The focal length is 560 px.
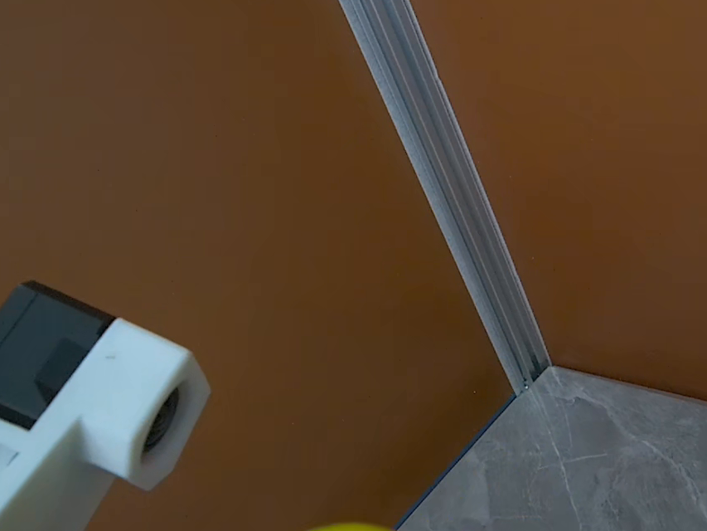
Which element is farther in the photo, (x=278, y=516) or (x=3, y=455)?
(x=278, y=516)

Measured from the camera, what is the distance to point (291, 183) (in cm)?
52.5

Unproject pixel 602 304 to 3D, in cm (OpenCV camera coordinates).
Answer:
(24.8, 3.5, 52.9)

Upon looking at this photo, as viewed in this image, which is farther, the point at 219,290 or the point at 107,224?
the point at 219,290

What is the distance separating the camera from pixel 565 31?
420 mm

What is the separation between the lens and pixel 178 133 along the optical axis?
47.9cm

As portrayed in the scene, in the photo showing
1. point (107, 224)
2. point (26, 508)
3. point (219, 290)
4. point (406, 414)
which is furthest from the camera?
point (406, 414)

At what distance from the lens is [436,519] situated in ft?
1.67

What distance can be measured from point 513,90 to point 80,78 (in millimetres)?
335

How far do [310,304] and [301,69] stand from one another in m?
0.20

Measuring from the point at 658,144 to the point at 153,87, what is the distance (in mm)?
385

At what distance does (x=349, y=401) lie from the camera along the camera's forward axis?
1.832 ft

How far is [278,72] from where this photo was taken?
51.7 cm

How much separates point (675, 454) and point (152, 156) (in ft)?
1.58

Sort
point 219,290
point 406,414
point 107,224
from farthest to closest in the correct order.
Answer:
point 406,414
point 219,290
point 107,224

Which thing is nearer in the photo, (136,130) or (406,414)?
(136,130)

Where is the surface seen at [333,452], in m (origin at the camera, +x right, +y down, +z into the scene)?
(-0.019, 0.177, 0.550)

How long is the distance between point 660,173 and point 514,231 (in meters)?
0.18

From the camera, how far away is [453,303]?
0.62m

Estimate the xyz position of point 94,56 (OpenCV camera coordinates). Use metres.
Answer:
(-0.184, -0.137, 0.452)

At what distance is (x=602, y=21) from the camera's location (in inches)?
15.51

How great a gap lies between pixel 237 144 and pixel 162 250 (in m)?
0.10

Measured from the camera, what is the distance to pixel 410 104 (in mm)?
558
